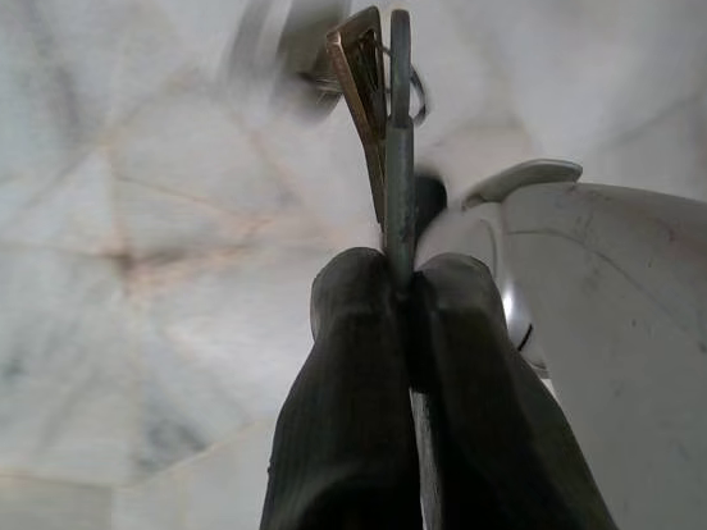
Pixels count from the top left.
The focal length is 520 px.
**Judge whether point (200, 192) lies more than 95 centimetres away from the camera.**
No

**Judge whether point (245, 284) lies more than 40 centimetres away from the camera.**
Yes

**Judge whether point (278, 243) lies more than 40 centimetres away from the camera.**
Yes

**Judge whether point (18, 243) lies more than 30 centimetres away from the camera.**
Yes

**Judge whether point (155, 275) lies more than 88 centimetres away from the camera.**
No

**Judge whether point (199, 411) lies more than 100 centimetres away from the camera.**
No

